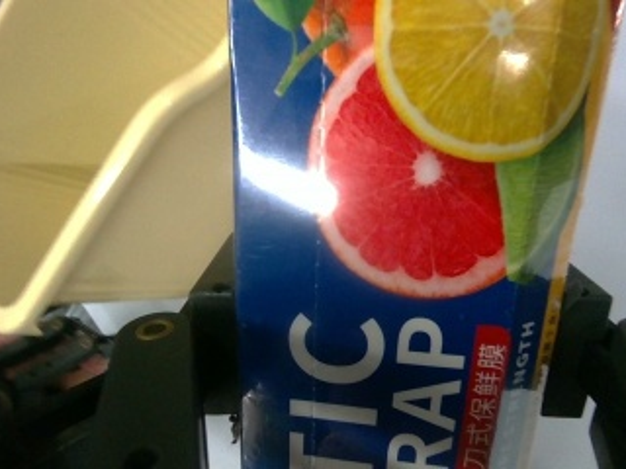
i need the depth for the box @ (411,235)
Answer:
4.9 cm
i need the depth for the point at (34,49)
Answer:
28.5 cm
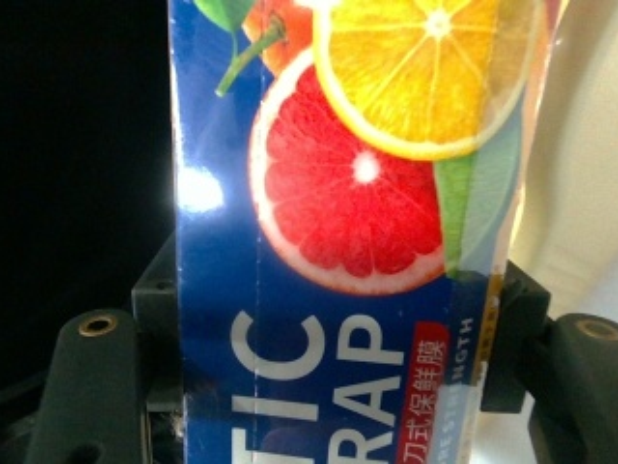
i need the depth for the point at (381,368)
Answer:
5.5 cm
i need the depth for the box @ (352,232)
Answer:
5.0 cm
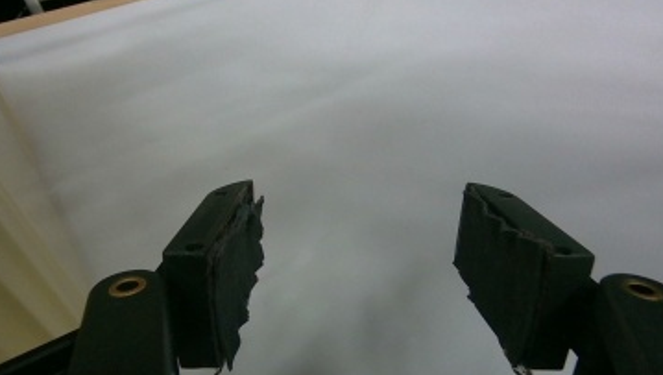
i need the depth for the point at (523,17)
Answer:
40.0 cm
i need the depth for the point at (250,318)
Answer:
17.2 cm
